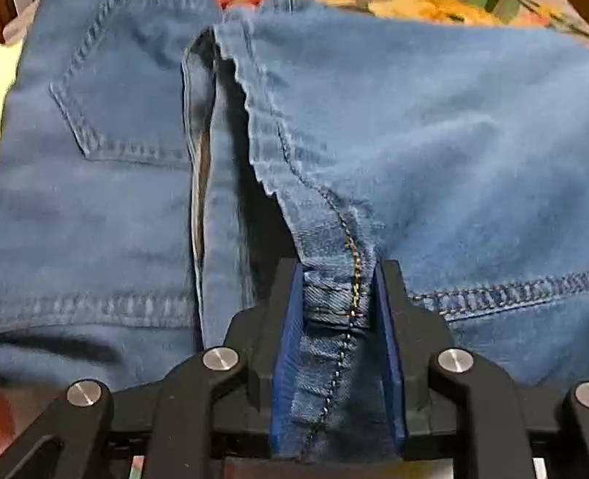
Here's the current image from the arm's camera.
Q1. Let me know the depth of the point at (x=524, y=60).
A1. 231 millimeters

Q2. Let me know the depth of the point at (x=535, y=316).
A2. 137 millimeters

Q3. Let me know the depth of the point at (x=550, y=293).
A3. 141 millimeters

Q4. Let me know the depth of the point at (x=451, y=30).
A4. 240 millimeters

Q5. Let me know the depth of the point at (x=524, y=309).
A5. 137 millimeters

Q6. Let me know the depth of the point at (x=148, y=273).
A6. 156 millimeters

